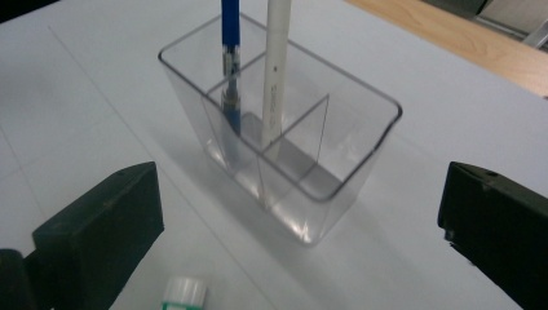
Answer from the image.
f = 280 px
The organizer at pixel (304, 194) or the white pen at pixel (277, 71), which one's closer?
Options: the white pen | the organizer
the organizer
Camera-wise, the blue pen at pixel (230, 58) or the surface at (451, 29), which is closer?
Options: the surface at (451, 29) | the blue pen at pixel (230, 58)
the blue pen at pixel (230, 58)
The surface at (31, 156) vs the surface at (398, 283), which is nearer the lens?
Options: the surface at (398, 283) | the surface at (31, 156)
the surface at (398, 283)
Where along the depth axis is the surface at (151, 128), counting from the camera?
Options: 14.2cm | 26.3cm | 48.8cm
26.3cm
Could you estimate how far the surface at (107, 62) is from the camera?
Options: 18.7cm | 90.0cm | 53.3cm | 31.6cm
31.6cm
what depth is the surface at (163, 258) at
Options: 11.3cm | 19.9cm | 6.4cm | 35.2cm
19.9cm
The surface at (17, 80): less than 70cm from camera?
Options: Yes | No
Yes
